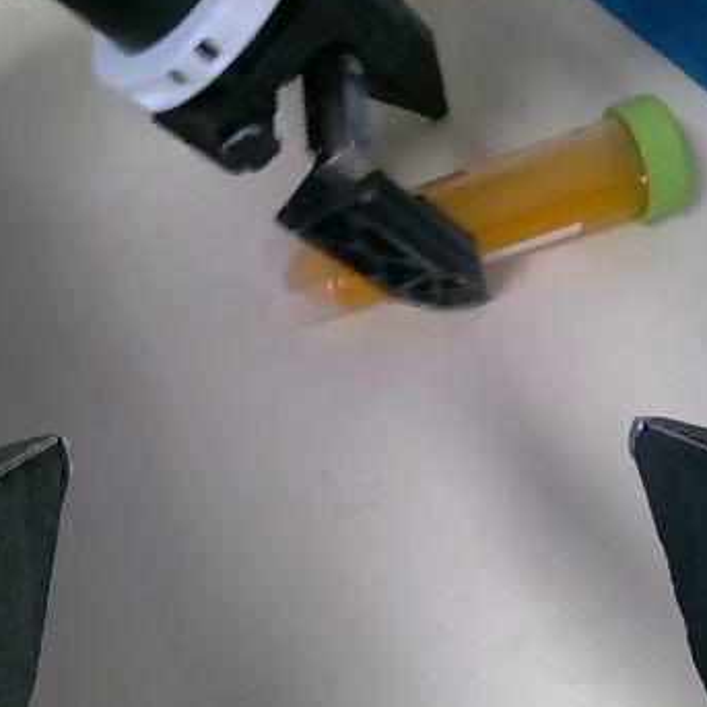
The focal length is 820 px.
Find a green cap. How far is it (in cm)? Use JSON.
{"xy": [652, 124], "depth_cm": 21.9}
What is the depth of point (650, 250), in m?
0.231
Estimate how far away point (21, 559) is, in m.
0.083
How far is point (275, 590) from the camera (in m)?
0.213
